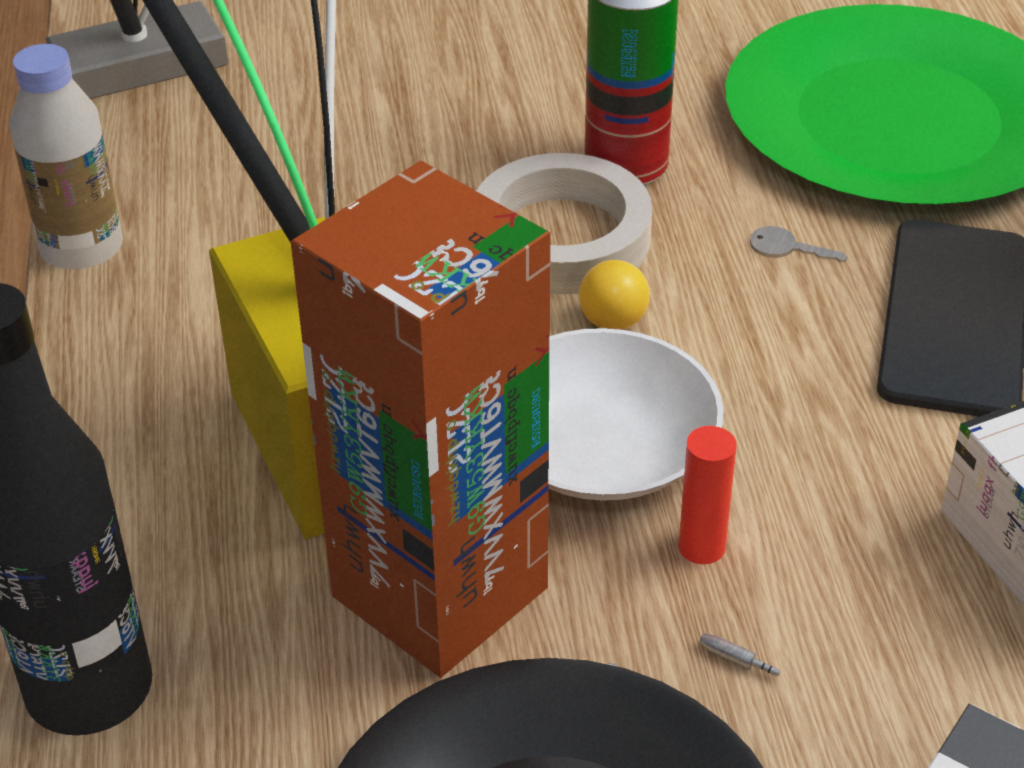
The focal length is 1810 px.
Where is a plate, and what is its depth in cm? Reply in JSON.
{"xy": [886, 102], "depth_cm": 118.4}
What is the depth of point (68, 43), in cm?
120.6
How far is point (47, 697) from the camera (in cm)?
80.8
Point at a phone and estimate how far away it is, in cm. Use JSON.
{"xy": [954, 319], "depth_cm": 101.9}
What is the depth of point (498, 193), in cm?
108.2
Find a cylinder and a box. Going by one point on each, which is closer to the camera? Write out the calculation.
Cylinder: pixel (706, 494), depth ≈ 86.3 cm
Box: pixel (429, 408), depth ≈ 72.9 cm
Comparison: 72.9 < 86.3
Closer: box
